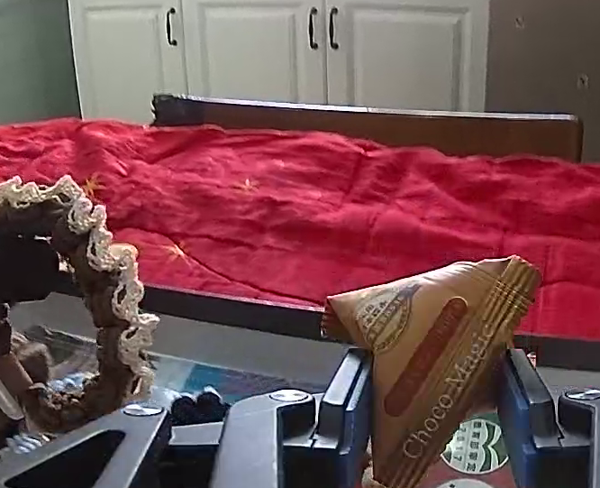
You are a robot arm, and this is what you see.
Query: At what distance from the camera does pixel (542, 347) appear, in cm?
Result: 26.5cm.
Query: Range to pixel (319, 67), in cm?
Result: 178.6cm.
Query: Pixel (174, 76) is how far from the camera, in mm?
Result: 1973mm.
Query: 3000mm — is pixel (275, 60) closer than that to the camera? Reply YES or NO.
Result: YES.
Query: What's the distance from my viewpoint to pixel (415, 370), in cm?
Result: 13.1cm.
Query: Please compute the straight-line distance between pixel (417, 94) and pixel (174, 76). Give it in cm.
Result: 74.9cm.
